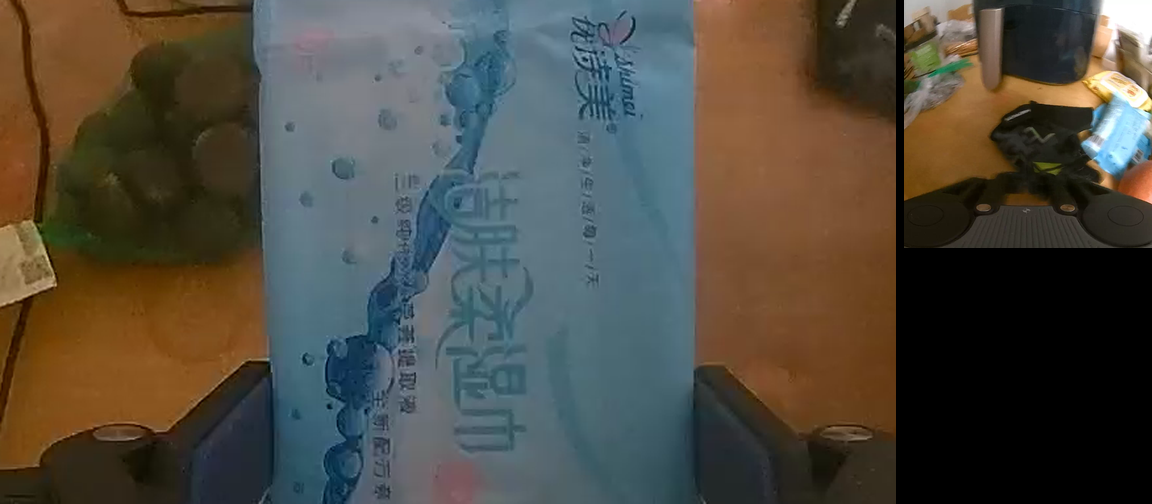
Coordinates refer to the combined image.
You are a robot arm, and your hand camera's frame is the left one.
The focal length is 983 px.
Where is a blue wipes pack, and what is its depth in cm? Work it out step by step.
Position in the image: (475, 285)
Endpoints: (263, 289), (695, 289)
Span in the image = 695 - 263 = 432 px
Real span ≈ 6.1 cm
Depth = focal length * real span / span in the image = 983 * 6.1 / 432 = 13.9 cm
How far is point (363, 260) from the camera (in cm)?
13.5
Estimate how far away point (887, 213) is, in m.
0.431
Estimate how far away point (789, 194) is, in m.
0.434
